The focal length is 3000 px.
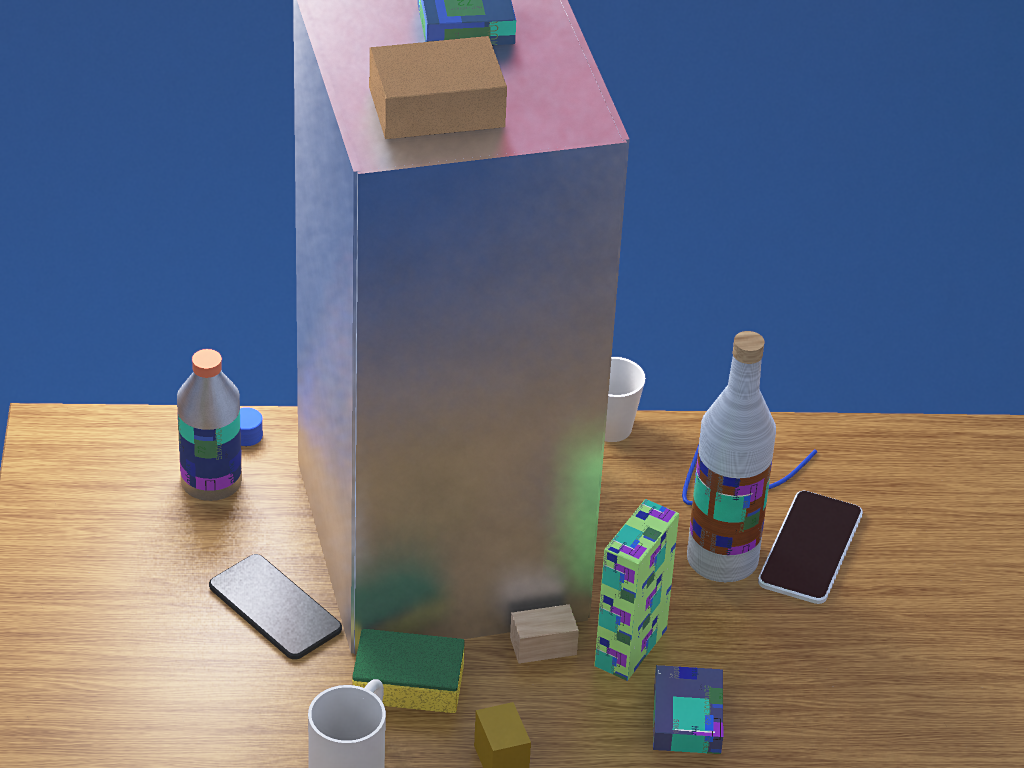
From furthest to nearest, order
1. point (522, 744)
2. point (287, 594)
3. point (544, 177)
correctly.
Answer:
1. point (287, 594)
2. point (522, 744)
3. point (544, 177)

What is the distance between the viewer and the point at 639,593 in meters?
2.942

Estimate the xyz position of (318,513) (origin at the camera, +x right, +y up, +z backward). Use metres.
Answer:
(-0.202, -0.135, -3.129)

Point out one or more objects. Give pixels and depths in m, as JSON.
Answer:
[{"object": "bottle", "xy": [209, 430], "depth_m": 3.118}, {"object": "block", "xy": [501, 738], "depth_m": 2.883}]

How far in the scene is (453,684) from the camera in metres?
2.951

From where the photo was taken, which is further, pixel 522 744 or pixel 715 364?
pixel 715 364

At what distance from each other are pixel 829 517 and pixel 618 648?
1.081 ft

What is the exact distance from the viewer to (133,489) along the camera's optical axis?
3.194 metres

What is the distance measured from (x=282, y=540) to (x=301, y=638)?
151 mm

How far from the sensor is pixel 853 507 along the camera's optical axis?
3.206 m

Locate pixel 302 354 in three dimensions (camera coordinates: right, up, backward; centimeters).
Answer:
(-21.6, 3.0, -308.9)

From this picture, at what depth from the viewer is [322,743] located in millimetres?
2846

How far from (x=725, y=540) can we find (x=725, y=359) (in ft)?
4.367

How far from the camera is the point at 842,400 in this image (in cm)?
434.2

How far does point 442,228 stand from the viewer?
2682 mm

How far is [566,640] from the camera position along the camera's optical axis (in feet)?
9.912

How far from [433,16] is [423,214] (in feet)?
0.675
